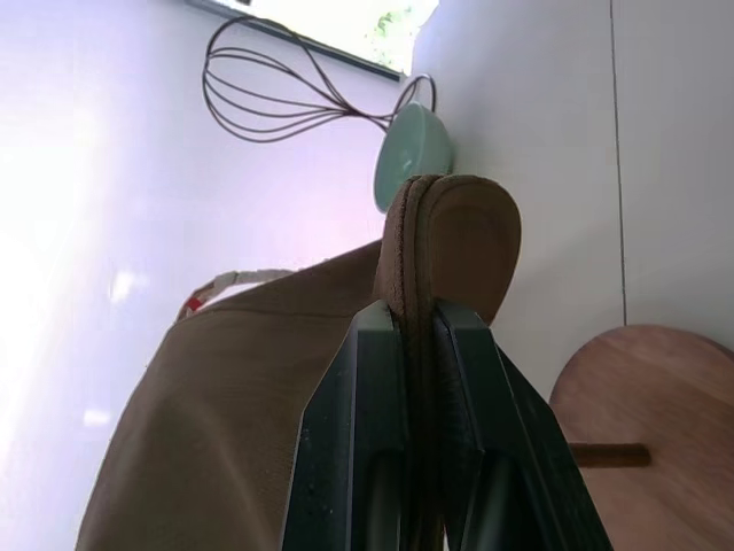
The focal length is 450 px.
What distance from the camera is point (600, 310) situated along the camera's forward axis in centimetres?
28.8

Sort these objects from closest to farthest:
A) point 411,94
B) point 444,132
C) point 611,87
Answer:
point 611,87
point 444,132
point 411,94

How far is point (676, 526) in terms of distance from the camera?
0.213 metres

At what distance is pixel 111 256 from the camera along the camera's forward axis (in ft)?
2.355

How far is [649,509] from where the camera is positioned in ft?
0.740

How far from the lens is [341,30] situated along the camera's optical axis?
2.881 feet

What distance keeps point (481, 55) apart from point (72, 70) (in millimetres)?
639

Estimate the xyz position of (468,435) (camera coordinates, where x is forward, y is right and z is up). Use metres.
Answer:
(0.061, 0.014, -0.022)

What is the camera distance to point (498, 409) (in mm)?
64

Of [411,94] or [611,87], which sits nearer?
[611,87]

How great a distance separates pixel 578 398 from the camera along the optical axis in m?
0.279

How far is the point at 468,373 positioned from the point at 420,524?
0.081 feet

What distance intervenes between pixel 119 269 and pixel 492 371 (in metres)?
0.773

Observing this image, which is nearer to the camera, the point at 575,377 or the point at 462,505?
the point at 462,505

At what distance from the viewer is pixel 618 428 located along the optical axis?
0.823ft

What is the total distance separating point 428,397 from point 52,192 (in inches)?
32.07

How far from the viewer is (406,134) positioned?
57.3cm

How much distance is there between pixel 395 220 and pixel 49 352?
0.763 metres

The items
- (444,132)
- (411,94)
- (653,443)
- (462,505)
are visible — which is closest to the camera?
(462,505)

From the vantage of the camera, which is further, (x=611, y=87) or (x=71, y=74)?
(x=71, y=74)

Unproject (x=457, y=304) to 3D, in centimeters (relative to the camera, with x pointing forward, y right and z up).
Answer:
(8.8, 1.7, -0.5)

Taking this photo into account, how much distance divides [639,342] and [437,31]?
56.2cm

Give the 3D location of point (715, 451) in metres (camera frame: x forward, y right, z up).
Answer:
(0.204, 0.159, -0.080)
